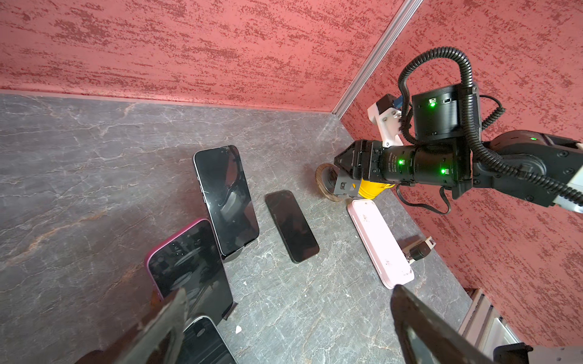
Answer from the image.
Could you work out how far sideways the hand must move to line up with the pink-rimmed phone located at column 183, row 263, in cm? The lateral move that lines the hand up with the pink-rimmed phone located at column 183, row 263 is 10.9 cm to the left.
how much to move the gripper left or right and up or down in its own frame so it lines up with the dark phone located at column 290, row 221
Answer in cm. The sideways and vertical offset from the gripper's axis to the dark phone located at column 290, row 221 is 0.7 cm to the right and 18.2 cm down.
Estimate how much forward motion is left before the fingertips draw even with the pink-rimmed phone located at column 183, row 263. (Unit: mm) Counting only the direction the gripper points, the pink-rimmed phone located at column 183, row 263 is ahead of the jaw tips by 96 mm.
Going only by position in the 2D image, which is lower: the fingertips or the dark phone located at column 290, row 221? The fingertips are lower in the 2D image.
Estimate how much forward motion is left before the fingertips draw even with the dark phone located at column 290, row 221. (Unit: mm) For the fingertips to be even with the dark phone located at column 290, row 221, the arm must advance 293 mm.
